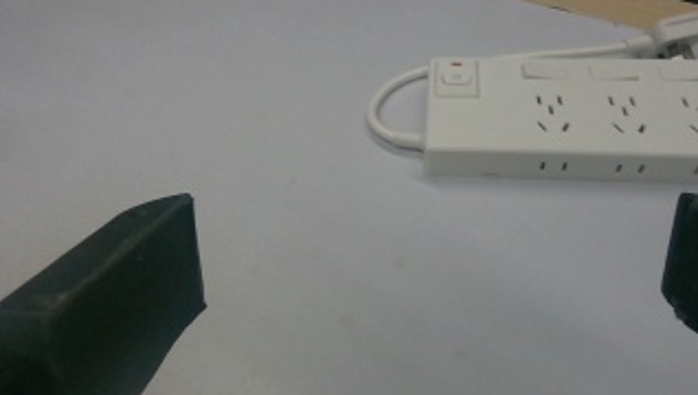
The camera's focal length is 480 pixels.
Input: Pick the nearer of pixel column 378, row 5 and pixel column 124, row 181.
Output: I'd say pixel column 124, row 181.
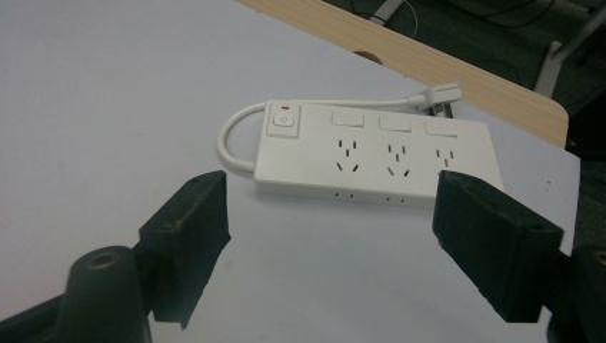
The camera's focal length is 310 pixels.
Input: Pick the nearer of pixel column 430, row 19 and pixel column 117, row 220.
Output: I'd say pixel column 117, row 220.
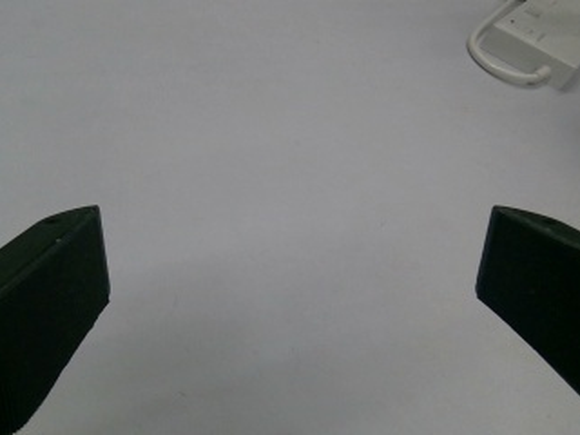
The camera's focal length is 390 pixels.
Input: Pick the nearer of pixel column 348, row 160 and pixel column 51, row 334.
Output: I'd say pixel column 51, row 334.
